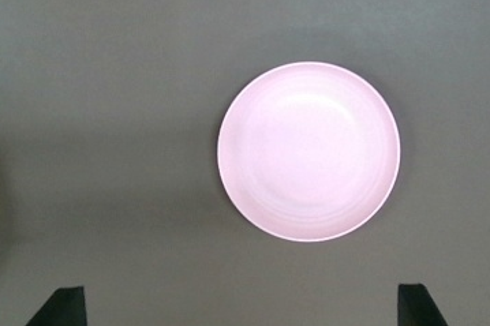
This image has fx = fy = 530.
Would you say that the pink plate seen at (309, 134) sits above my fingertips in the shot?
yes
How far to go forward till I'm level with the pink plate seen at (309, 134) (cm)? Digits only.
41.8
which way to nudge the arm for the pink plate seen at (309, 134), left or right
right
